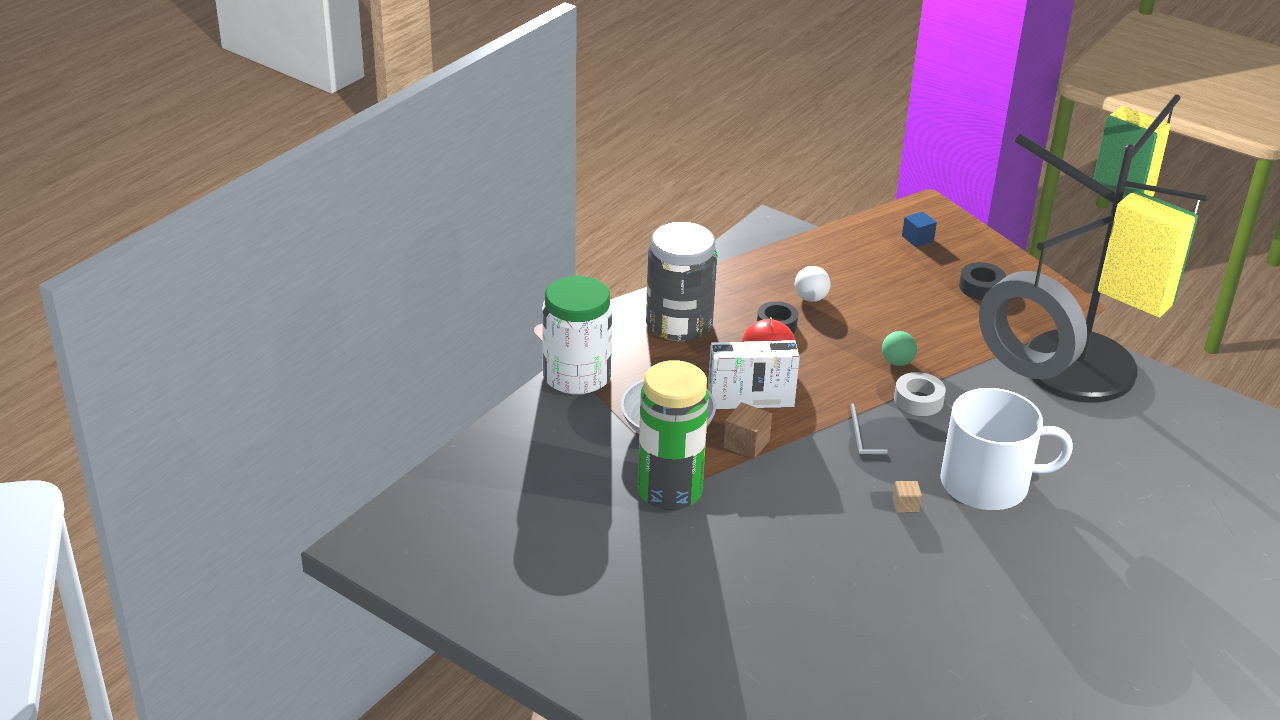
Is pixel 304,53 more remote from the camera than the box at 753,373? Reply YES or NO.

YES

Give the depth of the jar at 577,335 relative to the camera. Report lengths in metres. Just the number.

1.81

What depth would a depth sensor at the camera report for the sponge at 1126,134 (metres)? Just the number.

1.82

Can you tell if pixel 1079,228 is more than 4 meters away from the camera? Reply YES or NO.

NO

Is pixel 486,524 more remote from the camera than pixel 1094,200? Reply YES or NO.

NO

